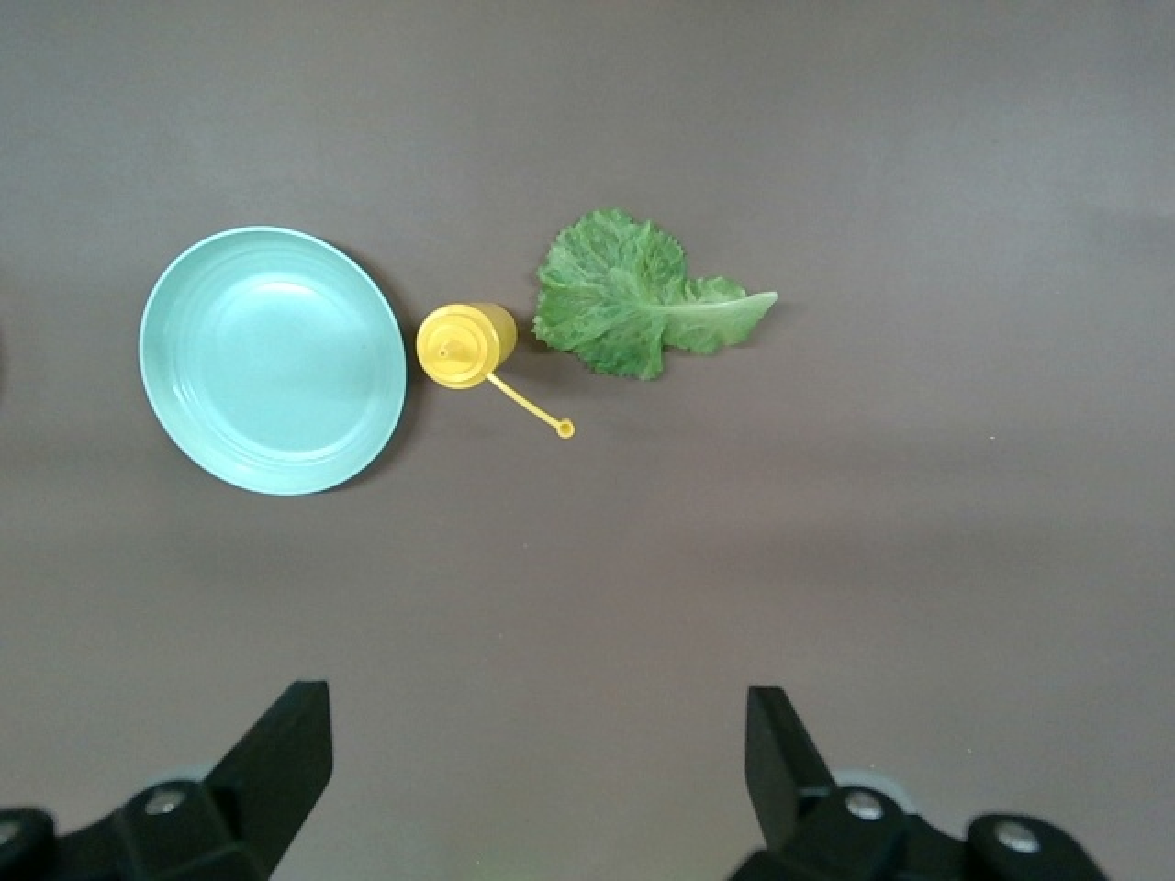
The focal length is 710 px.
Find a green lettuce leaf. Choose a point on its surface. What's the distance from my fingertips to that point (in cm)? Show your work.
Where the fingertips would meet: pixel (545, 702), depth ≈ 16.4 cm
Green lettuce leaf: pixel (634, 298), depth ≈ 51.7 cm
Forward = object depth − fingertip depth = 51.7 − 16.4 = 35.3 cm
Right of the fingertips ≈ 4.1 cm
Down from the fingertips ≈ -16.5 cm
Distance = √(forward² + right² + down²) = √(35.3² + 4.1² + (-16.5)²) = 39.2 cm
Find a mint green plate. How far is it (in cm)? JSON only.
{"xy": [274, 362], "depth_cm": 54.2}
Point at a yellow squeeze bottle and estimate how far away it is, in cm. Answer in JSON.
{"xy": [467, 345], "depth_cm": 39.5}
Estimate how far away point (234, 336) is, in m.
0.537
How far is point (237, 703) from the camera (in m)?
0.613
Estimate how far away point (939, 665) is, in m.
0.599
